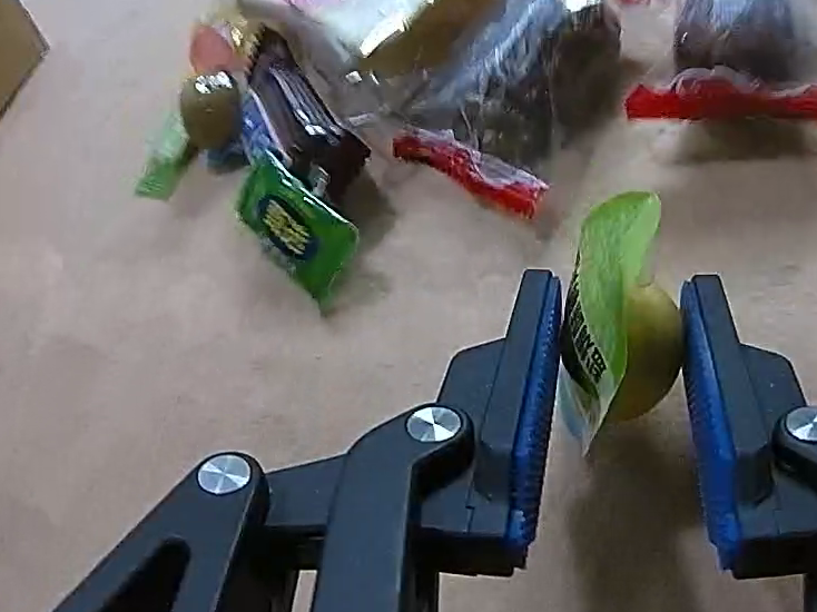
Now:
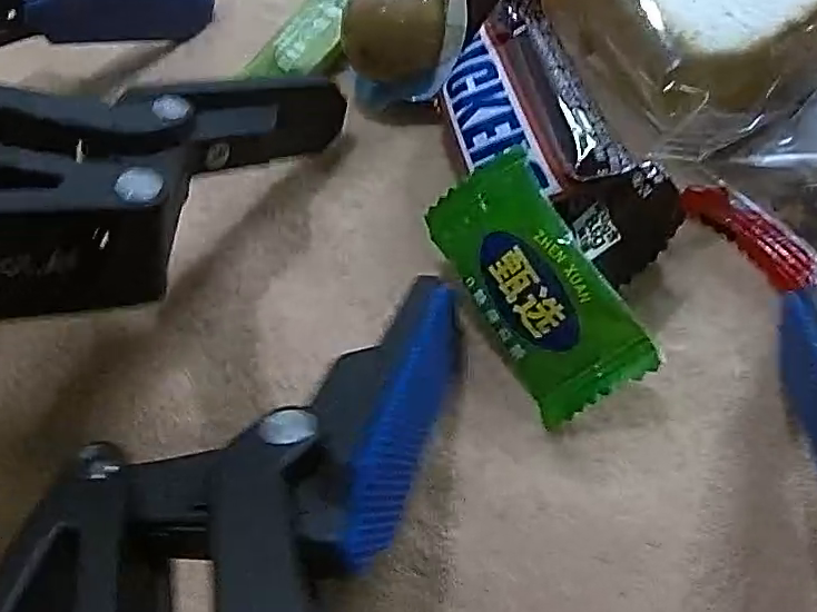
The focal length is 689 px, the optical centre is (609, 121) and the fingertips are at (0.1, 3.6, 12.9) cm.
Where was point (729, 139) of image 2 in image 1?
[403, 96]
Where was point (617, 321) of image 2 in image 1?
[335, 226]
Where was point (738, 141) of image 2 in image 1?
[412, 95]
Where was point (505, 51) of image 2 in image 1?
[263, 93]
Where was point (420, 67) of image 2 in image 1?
[233, 129]
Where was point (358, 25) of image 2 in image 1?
[190, 117]
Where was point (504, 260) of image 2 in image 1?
[269, 212]
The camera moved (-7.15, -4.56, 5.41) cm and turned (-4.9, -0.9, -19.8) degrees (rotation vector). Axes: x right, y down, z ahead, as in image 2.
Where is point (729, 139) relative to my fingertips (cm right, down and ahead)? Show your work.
Match in image 1: (403, 96)
Lens distortion: small
Without the rotation = (403, 96) rotated by (4.9, 0.9, 19.8) degrees = (443, -29)
Parallax in x = 443 - 729 = -286 px
Pixels from centre = 443 - 609 = -166 px
Depth = (focal length * move right - pixels from centre * move ahead) / parallax = (689 * (-7.15) - (-166) * 5.41) / (-286) = (-4926.35 - (-898.06)) / (-286) = -4028.29 / (-286) = 14.1 cm
Right of the camera = (x - centre x) * depth / focal length = (729 - 609) * 14.1 / 689 = 2.5 cm
Down from the camera = (y - centre y) * depth / focal length = (139 - 121) * 14.1 / 689 = 0.4 cm
From the fingertips = (right, down, depth) - fingertips = (2.5, 0.4, 14.1) - (0.1, 3.6, 12.9) = (2.4, -3.2, 1.2) cm
Would the fingertips close on that exact spot? no
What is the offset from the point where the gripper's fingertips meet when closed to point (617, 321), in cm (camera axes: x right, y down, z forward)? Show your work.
Match in image 1: (335, 226)
Lens distortion: too large to triangulate
Depth ~ 11.0 cm
Right of the camera = (x - centre x) * depth / focal length = (617 - 609) * 11.0 / 689 = 0.1 cm
Down from the camera = (y - centre y) * depth / focal length = (321 - 121) * 11.0 / 689 = 3.2 cm
From the fingertips = (right, down, depth) - fingertips = (0.1, 3.2, 11.0) - (0.1, 3.6, 12.9) = (0.0, -0.4, -1.9) cm
Would the fingertips close on that exact spot? yes
